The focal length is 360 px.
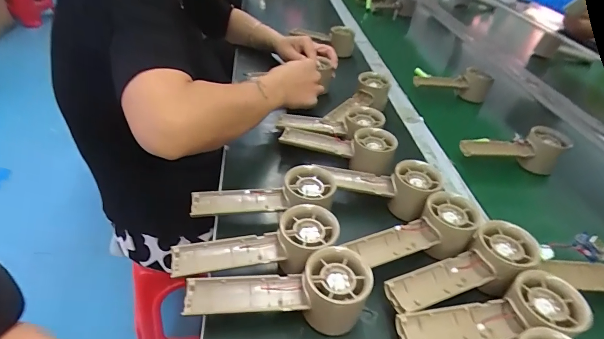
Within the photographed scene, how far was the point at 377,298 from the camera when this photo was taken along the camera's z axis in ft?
1.139

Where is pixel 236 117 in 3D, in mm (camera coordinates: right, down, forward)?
(-77, -61, 418)

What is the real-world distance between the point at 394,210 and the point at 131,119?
1.054ft

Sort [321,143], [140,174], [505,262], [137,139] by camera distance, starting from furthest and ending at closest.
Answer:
[140,174] > [321,143] > [137,139] > [505,262]

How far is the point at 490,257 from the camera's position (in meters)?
0.350

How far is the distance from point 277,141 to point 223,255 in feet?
0.686

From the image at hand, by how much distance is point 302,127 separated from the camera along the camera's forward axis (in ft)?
1.749

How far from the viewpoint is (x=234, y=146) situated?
526mm

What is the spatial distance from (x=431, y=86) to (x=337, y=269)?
1.763 ft

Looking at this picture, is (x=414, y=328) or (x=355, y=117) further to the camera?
(x=355, y=117)

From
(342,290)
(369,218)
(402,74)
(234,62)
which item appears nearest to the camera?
(342,290)

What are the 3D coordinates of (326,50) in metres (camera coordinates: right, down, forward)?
(0.048, -0.236, 0.707)

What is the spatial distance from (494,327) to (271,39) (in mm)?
670

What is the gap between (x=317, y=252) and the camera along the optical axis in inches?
12.53

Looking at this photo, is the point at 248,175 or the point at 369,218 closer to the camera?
the point at 369,218

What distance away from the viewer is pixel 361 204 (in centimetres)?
45.4

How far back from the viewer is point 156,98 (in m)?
0.365

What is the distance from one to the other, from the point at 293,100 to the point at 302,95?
17 millimetres

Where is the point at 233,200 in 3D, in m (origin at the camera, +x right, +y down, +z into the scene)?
(-0.078, 0.035, 0.406)

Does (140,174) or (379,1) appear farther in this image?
(379,1)

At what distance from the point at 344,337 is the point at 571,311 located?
0.638 feet

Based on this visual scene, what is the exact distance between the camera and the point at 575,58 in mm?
1053

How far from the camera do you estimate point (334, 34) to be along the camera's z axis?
2.718 feet
